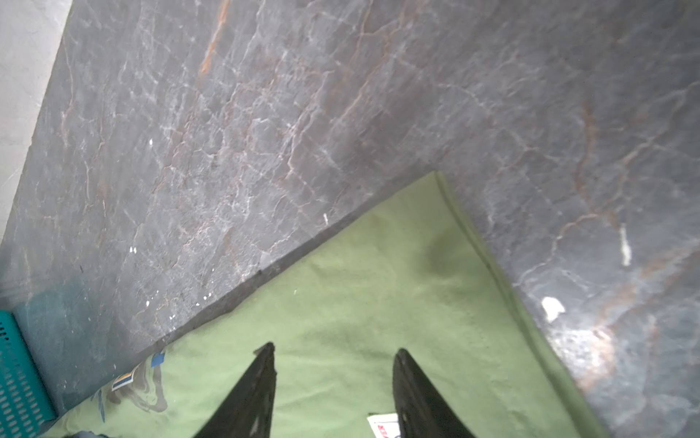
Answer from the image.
Query: In the actual world, the spot at 324,160 is how far from the spot at 133,138?
Result: 7.7 inches
Query: the depth at the spot at 191,261?
Result: 8.2 inches
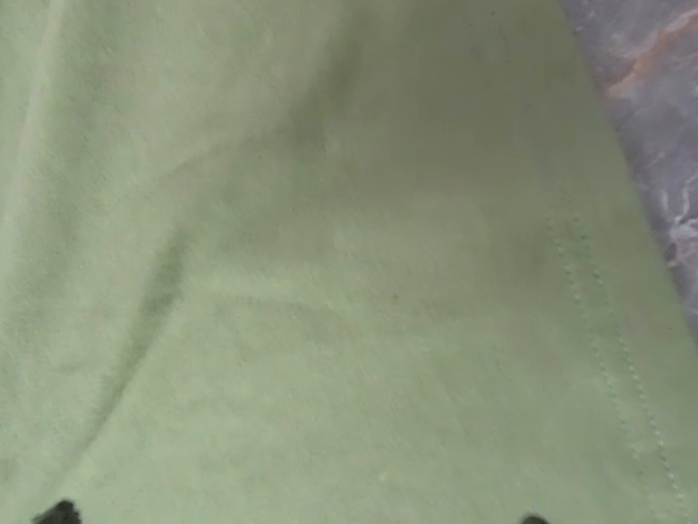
Query: In the actual world, the spot at 629,444 is how far from the spot at 521,185?
Result: 2.6 inches
Query: the depth at the spot at 566,429?
Result: 6.6 inches
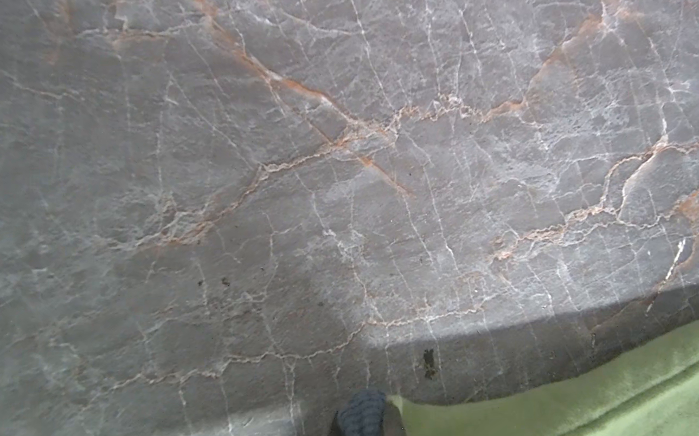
Query: In the actual world, the spot at 342,381 is how far from the spot at 369,182?
Result: 2.4 inches
Query: the depth at the spot at 342,381?
Result: 4.4 inches
